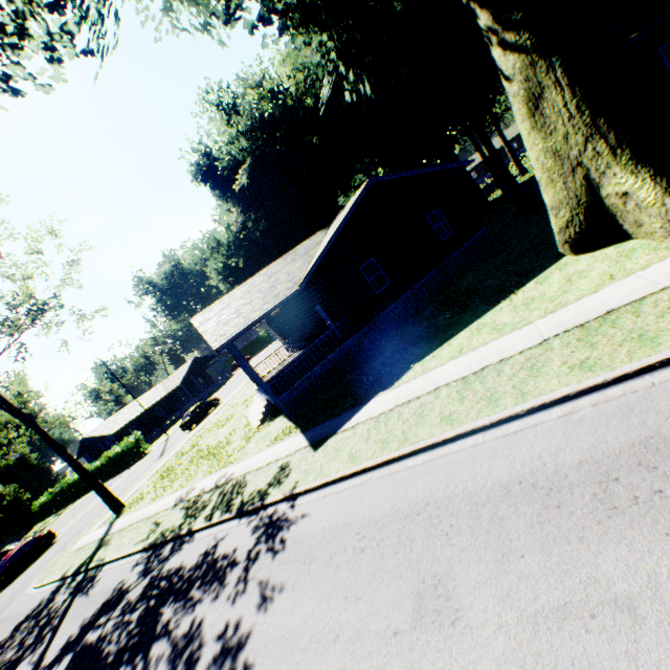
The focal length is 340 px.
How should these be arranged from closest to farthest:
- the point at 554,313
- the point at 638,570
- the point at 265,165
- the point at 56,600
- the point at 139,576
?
the point at 638,570 → the point at 554,313 → the point at 139,576 → the point at 56,600 → the point at 265,165

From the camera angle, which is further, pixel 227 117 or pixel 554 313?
pixel 227 117

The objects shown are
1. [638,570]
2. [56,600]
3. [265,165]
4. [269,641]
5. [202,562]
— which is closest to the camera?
[638,570]

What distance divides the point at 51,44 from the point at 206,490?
688 inches

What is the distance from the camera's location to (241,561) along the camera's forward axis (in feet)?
25.9

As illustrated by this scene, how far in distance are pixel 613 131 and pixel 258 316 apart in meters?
12.6

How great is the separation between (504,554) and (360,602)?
88.0 inches

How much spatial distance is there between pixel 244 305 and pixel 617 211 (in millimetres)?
14217

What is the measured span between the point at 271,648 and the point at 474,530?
3.70 metres

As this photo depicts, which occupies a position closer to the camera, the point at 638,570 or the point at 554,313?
the point at 638,570

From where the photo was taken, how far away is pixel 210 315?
1748 centimetres

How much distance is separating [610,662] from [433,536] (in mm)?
2401

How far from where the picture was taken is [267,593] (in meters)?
6.40

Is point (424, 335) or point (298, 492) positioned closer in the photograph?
point (298, 492)

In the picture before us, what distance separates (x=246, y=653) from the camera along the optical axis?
5480 mm

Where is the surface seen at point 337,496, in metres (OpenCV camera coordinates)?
(0.06, 3.70, 7.67)

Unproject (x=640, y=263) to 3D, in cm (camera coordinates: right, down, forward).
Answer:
(724, -170, 795)

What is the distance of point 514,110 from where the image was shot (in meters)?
10.0

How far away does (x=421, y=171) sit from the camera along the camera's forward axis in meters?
17.5

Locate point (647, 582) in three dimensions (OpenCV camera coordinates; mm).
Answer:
(2981, 2362, 3195)

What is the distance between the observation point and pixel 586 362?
20.0 feet

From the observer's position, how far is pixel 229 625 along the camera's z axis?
629 cm

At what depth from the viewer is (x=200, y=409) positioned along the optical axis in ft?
111
